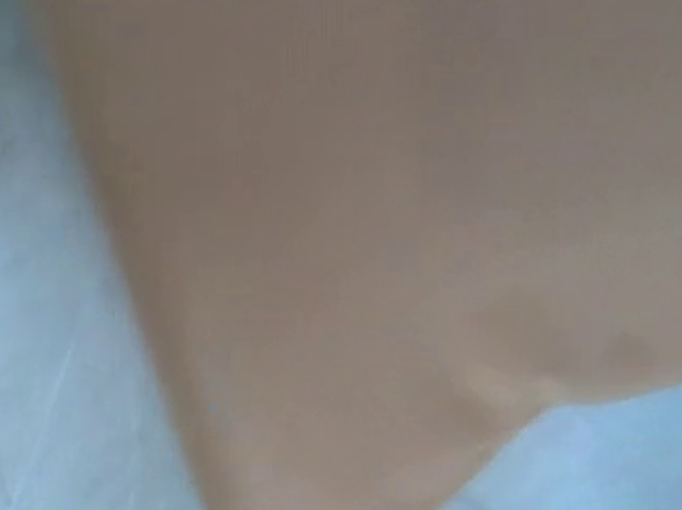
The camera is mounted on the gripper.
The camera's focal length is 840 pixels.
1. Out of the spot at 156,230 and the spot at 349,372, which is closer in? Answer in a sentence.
Comparing the spot at 156,230 and the spot at 349,372, the smaller distance from the camera belongs to the spot at 156,230.
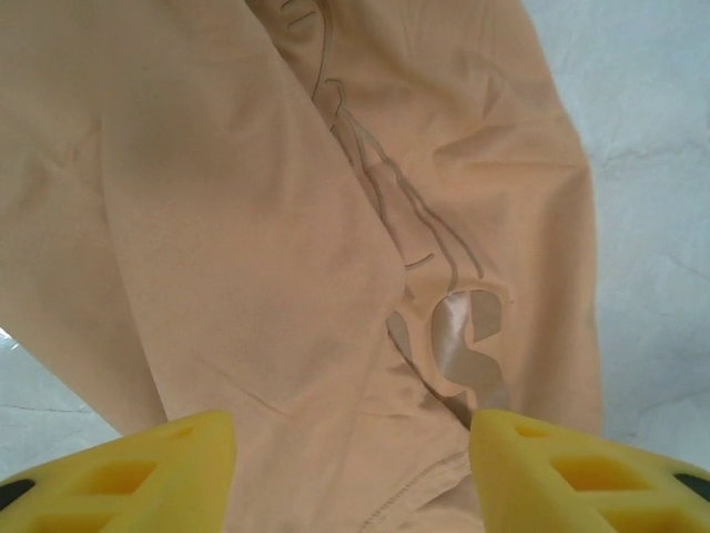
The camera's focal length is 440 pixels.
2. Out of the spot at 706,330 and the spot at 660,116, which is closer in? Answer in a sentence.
Comparing the spot at 706,330 and the spot at 660,116, the smaller distance from the camera belongs to the spot at 660,116.
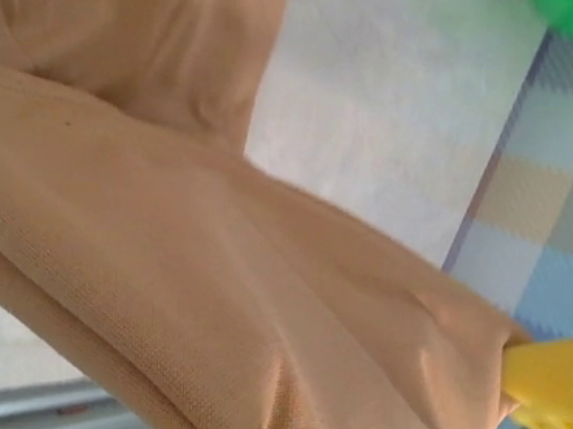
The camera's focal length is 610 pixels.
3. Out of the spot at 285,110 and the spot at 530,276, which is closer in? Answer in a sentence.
Comparing the spot at 285,110 and the spot at 530,276, the smaller distance from the camera belongs to the spot at 285,110.
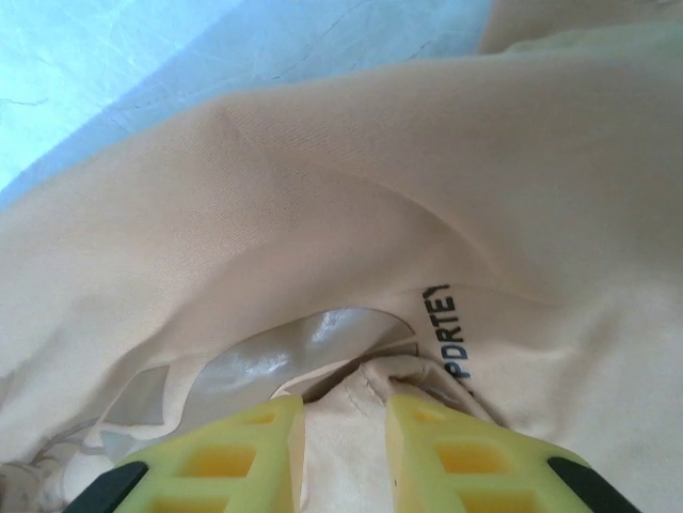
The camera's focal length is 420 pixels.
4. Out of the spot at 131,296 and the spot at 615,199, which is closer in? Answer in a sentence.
Comparing the spot at 131,296 and the spot at 615,199, the smaller distance from the camera belongs to the spot at 615,199.
